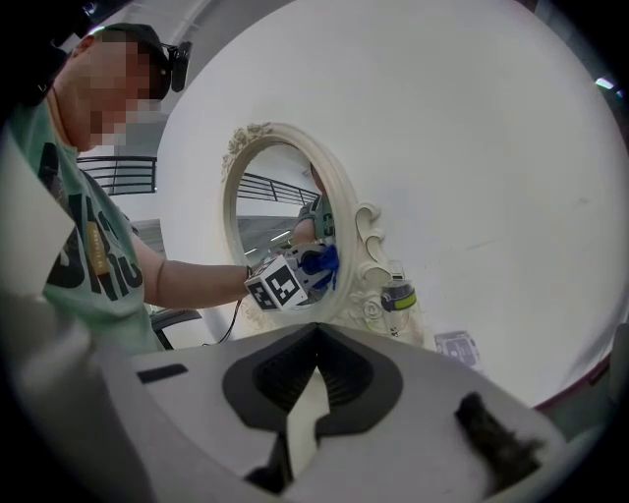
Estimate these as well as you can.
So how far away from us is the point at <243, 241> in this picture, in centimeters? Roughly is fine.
About 53 cm
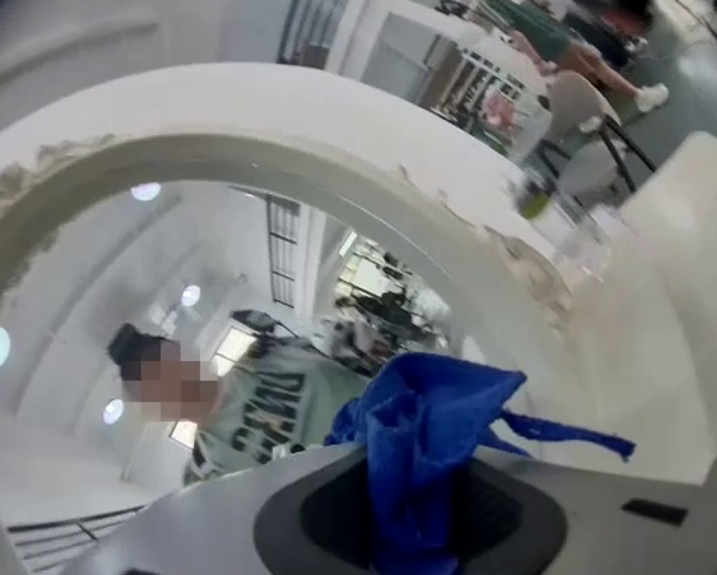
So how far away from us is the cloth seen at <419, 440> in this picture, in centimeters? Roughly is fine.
About 7 cm
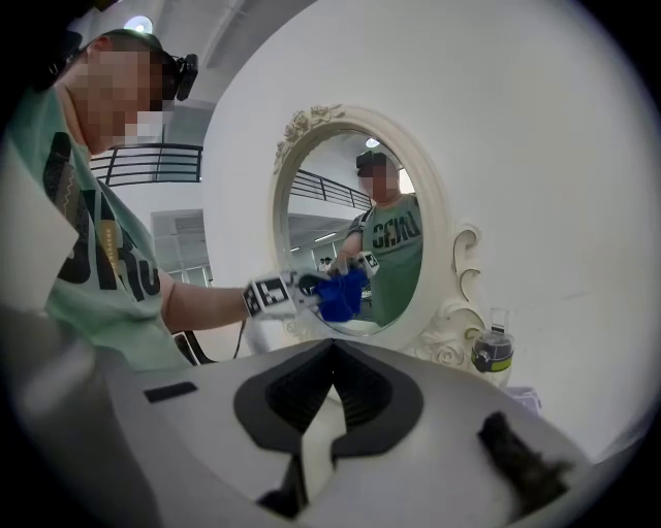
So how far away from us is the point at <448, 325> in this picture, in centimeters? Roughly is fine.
About 22 cm
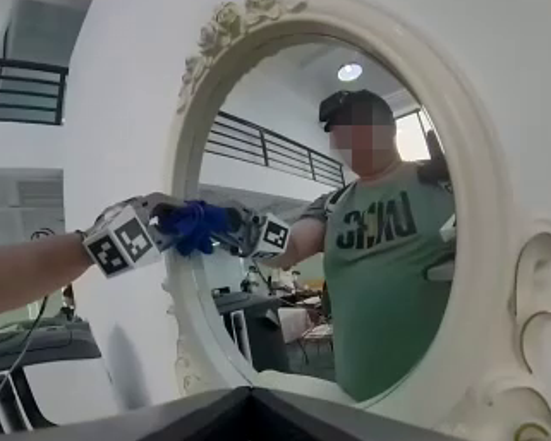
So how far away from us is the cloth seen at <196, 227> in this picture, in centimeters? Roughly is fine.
About 42 cm
